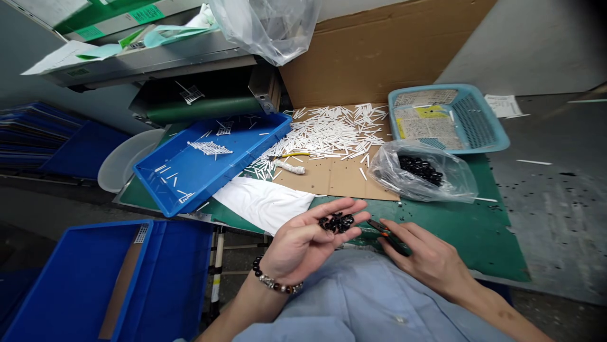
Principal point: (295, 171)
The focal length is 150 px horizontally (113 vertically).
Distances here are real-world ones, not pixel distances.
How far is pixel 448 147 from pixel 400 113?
193mm

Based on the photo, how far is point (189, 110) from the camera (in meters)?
0.484

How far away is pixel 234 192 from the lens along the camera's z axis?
1.643ft

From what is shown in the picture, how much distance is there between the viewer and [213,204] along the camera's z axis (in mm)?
506

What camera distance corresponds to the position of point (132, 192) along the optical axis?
2.087ft

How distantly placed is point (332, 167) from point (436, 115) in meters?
0.378

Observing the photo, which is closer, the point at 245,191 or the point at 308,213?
the point at 308,213

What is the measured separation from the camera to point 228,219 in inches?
18.36

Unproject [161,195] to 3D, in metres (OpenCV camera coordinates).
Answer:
(-0.500, 0.118, 0.565)

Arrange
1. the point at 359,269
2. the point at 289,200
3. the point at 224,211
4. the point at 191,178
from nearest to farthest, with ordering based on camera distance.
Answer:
1. the point at 359,269
2. the point at 289,200
3. the point at 224,211
4. the point at 191,178

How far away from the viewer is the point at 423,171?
36.3cm

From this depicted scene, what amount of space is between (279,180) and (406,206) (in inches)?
13.81

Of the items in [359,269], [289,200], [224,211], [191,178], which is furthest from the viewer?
[191,178]

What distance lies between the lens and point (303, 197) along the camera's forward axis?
42.0 centimetres

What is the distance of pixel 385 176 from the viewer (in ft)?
1.241

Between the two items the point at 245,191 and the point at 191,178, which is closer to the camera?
the point at 245,191

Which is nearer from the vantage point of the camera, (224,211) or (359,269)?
(359,269)

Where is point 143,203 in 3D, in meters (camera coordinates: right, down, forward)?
(-0.599, 0.164, 0.598)

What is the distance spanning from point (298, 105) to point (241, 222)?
0.589m

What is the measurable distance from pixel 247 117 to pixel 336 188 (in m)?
0.534

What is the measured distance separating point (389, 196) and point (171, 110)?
2.477 ft

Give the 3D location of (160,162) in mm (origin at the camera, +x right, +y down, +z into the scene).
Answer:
(-571, -53, 641)

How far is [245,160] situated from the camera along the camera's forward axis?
21.43 inches
